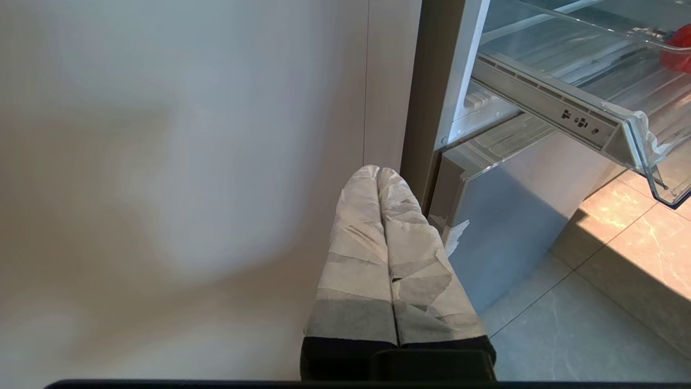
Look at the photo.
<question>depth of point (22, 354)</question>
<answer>Roughly 29.2 cm.</answer>
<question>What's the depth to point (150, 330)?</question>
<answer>Its depth is about 36.7 cm.</answer>
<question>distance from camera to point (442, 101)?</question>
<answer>Roughly 41.1 cm from the viewpoint.</answer>
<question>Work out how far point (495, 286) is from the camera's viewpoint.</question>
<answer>Maybe 95.3 cm.</answer>
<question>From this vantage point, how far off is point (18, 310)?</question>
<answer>The depth is 26.8 cm.</answer>
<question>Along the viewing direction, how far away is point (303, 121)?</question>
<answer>Maybe 32.3 cm.</answer>
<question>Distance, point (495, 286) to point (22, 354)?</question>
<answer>About 95.1 cm.</answer>
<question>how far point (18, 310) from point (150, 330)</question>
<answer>Straight line: 12.1 cm.</answer>
